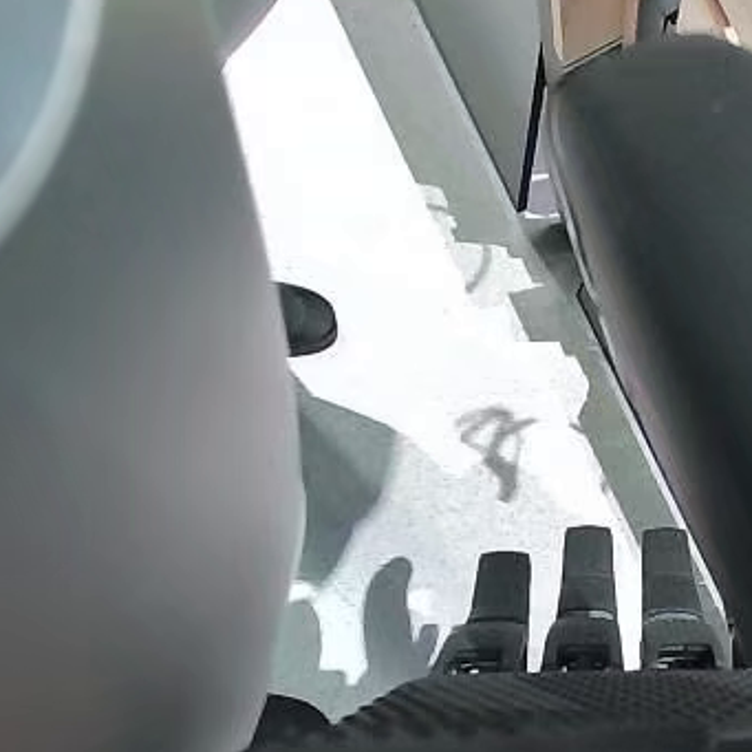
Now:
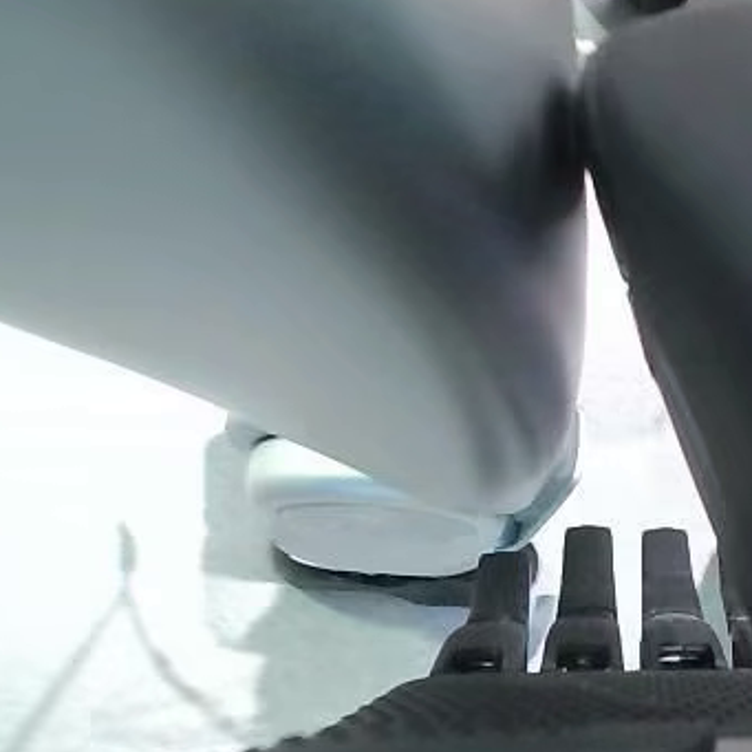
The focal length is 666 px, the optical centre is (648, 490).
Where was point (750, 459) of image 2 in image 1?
on the gripper
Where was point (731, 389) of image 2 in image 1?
on the gripper
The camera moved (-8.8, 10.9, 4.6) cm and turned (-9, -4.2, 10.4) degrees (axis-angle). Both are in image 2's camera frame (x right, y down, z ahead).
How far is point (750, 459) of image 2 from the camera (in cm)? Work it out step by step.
Same point in image 1: it moves with the camera, so can't triangulate
Estimated depth ≈ 6.2 cm
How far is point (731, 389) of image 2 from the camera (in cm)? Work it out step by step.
Same point in image 1: it moves with the camera, so can't triangulate
Estimated depth ≈ 6.4 cm
